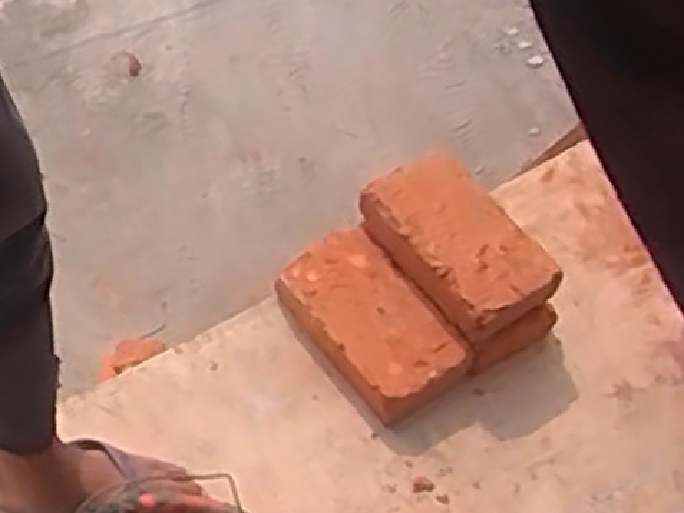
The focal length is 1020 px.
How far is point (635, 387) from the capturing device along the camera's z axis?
1045mm

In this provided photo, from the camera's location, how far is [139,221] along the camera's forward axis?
2704 millimetres

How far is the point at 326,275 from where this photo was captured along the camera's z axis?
3.411 ft

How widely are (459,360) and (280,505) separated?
220 millimetres

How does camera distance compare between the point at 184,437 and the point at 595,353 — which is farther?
the point at 595,353

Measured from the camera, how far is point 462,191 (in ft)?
3.43

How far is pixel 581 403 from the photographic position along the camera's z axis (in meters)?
1.04

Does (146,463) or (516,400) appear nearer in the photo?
(146,463)

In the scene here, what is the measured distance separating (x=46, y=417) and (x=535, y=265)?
0.47 m

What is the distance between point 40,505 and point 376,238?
1.407 feet

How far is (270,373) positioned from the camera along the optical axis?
1025 mm

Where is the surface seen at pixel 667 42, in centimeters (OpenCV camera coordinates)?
(5.3, -3.5, 18.0)

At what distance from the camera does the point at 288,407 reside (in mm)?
1001

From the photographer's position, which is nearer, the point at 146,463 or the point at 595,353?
the point at 146,463

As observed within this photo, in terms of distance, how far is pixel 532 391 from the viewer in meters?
1.04

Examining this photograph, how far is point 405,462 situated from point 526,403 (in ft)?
0.46

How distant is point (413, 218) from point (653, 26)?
0.83 metres

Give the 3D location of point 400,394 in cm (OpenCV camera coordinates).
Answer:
(5.4, 13.2, 97.4)

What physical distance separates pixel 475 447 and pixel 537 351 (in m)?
0.13

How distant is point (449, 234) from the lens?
39.75 inches

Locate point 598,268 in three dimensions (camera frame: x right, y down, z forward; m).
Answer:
(0.267, 0.015, 1.124)
